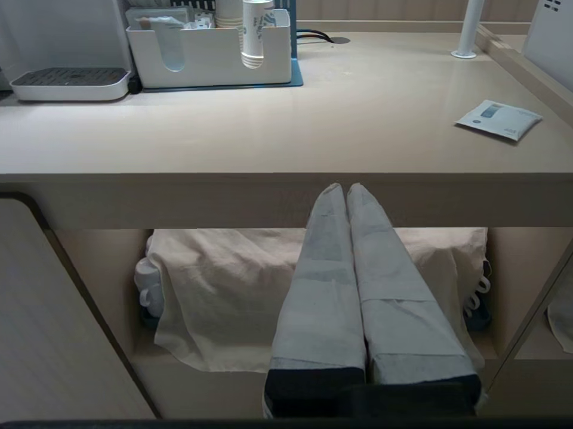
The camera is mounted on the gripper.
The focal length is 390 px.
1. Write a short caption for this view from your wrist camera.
Gripper facing a pale counter and shelf
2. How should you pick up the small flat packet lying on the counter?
Pinch it gently by an edge
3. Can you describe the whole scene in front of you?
A pale counter runs across the view, with a white organizer and a tray with a dark grate on the left and a small flat packet on the right. Below the counter is an open compartment where a beige cloth is draped over something. My two light-coloured gripper fingers reach in from the bottom.
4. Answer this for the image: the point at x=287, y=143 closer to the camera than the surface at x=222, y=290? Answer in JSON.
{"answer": true}
